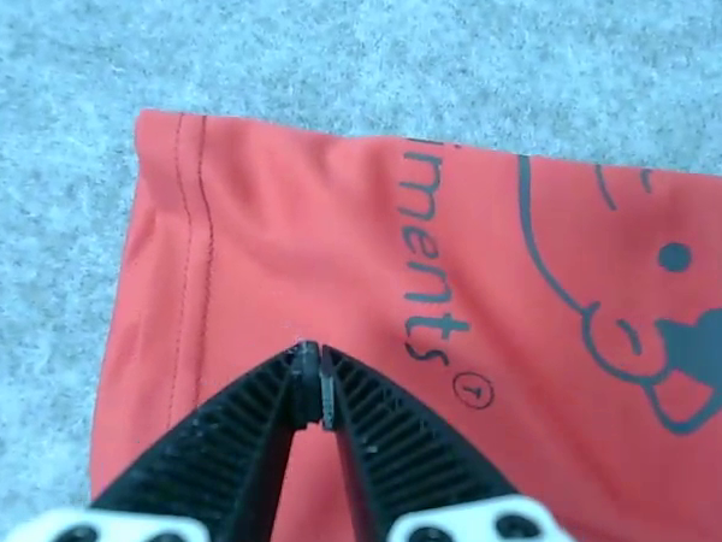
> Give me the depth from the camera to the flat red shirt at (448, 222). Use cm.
15.7
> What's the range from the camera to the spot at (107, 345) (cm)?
15.4
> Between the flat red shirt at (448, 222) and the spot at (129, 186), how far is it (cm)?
9.6
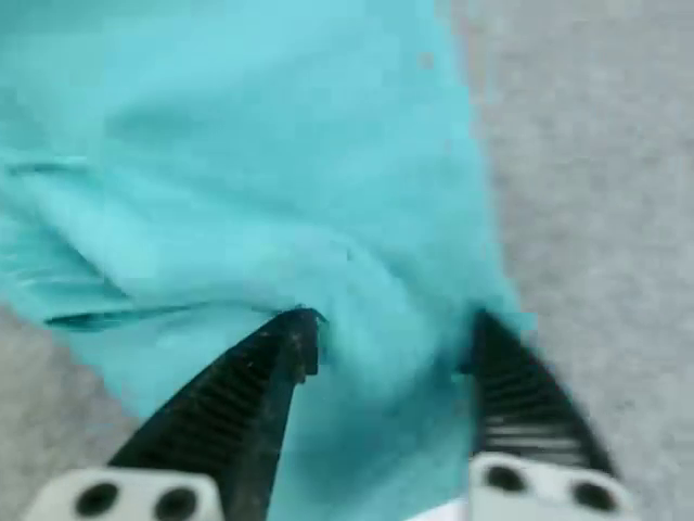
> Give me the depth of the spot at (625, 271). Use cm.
19.4
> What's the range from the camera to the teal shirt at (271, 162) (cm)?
13.6
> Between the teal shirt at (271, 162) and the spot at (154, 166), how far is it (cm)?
3.1
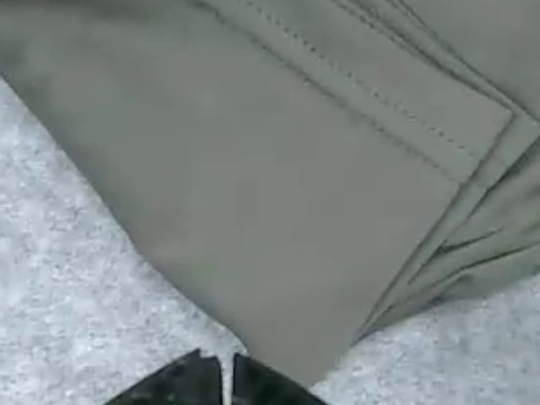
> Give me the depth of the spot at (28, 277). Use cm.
20.5
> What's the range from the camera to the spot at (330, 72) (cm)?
19.2
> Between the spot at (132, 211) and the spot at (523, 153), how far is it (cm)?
9.7
